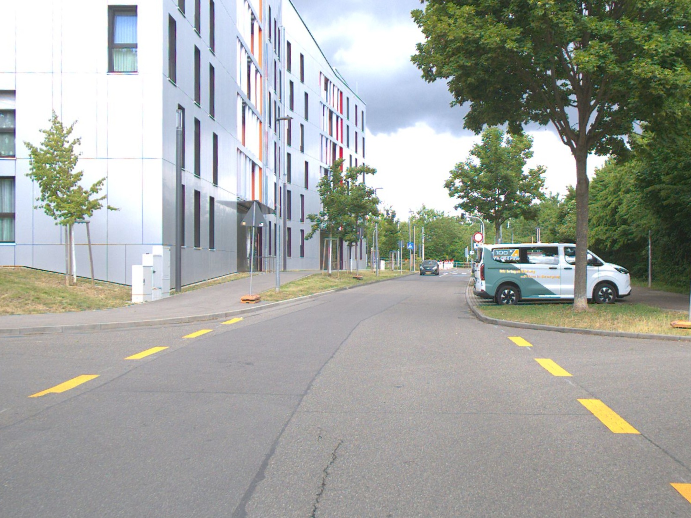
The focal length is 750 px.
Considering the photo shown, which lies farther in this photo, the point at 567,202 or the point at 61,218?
the point at 567,202

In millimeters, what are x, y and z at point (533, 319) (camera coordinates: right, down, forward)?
(4465, 1364, 17675)

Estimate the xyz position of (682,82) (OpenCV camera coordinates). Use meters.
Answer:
(6.50, -3.25, 14.13)

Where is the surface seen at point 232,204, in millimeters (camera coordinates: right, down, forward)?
(-5658, -2631, 38194)

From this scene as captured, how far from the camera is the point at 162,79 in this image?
26.3 meters

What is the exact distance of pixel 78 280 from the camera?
2349 cm

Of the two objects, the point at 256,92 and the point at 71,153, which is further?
the point at 256,92

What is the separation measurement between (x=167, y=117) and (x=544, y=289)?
1406cm

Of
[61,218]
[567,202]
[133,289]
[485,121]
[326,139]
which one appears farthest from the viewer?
[326,139]

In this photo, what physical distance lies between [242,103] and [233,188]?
5.61 m

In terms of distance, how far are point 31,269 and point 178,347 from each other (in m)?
15.4

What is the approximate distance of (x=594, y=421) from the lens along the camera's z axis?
704cm

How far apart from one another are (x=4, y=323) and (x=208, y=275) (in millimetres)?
16215

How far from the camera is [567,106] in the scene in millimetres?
20966

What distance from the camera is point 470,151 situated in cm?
4455

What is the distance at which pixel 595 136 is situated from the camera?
2005cm

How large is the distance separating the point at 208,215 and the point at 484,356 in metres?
23.1

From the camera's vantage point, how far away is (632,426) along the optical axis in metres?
6.82

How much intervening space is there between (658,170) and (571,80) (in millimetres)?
9957

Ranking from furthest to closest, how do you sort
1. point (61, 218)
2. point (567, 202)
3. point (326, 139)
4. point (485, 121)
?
1. point (326, 139)
2. point (567, 202)
3. point (61, 218)
4. point (485, 121)

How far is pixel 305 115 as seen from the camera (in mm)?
65129

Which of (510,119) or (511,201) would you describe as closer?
(510,119)

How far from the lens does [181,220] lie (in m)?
26.3
